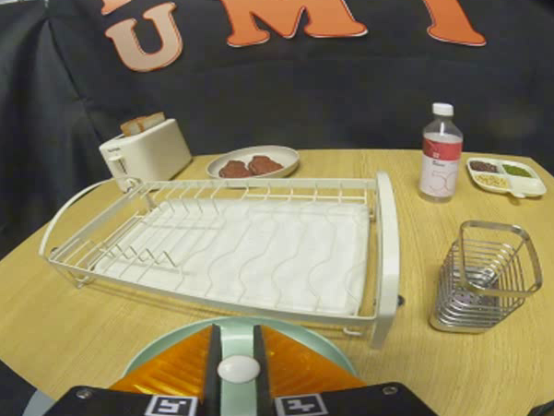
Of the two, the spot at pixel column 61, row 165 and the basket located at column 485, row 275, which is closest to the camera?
The basket located at column 485, row 275 is closest.
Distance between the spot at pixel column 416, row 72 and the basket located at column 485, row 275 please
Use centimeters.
About 52.8 centimeters.
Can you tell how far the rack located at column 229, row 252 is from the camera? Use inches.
I'd estimate 15.5 inches.
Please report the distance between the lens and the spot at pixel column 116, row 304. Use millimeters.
The camera is 331 millimeters from the spot at pixel column 116, row 304.
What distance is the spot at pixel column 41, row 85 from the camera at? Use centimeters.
Approximately 73.7 centimeters.
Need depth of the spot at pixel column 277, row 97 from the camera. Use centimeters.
It's 70.0 centimeters away.
